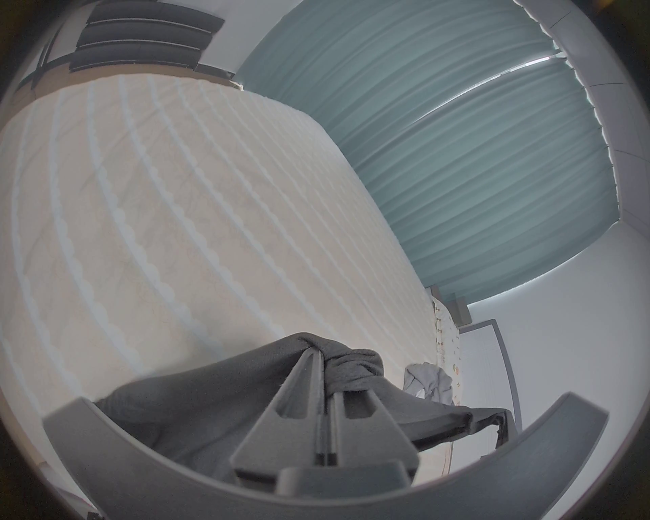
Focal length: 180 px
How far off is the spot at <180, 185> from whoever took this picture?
21.0 centimeters
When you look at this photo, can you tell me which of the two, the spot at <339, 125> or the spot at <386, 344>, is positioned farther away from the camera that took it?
The spot at <339, 125>
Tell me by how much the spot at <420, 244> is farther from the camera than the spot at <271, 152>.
95.6 centimeters
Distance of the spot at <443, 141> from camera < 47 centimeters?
No
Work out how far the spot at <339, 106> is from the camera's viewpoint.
110.0 centimeters
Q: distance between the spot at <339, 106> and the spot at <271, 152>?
116.4 centimeters
